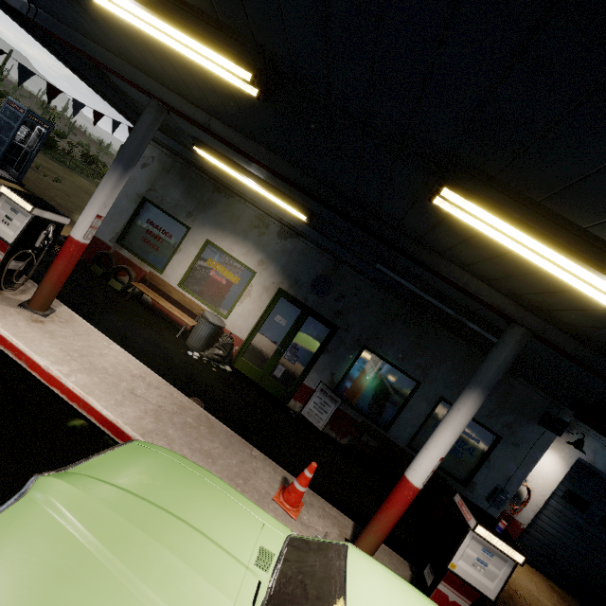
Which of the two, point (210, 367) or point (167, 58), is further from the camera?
point (210, 367)

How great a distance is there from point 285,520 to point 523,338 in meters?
3.94

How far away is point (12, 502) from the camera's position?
1.93 metres

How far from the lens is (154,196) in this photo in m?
8.70

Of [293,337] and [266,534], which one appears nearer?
[266,534]

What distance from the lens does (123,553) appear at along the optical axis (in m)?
1.88

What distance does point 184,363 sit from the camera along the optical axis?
6.86 metres

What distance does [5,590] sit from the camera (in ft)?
4.91

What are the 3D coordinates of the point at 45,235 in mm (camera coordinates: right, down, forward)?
(-4163, -1096, 4906)

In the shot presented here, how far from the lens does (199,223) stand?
853 cm

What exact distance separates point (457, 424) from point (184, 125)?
23.3ft

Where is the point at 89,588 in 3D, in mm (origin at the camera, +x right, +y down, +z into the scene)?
(-1167, 1560, 1656)

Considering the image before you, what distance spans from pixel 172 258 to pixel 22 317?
4315 millimetres

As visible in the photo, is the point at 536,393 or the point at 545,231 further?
the point at 536,393

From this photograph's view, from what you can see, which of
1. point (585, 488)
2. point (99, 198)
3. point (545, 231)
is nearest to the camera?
point (545, 231)

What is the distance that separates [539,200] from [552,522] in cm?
1062

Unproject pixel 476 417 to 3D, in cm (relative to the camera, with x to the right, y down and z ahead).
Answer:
(435, 286, 758)

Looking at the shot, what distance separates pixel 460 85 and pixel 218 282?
25.1ft

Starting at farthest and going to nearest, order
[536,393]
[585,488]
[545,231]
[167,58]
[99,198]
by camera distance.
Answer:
[585,488]
[536,393]
[99,198]
[167,58]
[545,231]

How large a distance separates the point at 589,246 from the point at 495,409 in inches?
272

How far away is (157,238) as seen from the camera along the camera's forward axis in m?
8.73

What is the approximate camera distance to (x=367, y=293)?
7.95 meters

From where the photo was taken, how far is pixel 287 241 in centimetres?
822
